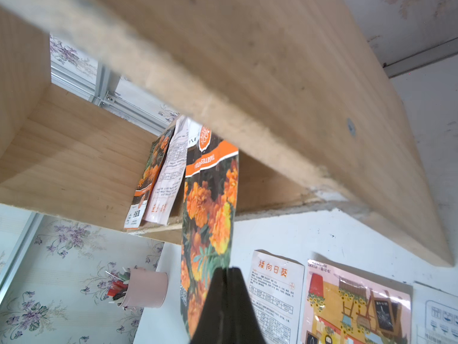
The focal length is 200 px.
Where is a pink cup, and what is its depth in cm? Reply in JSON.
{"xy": [147, 291], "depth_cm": 57.0}
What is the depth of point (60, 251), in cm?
62.5
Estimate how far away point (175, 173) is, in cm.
26.0
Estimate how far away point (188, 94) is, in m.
0.049
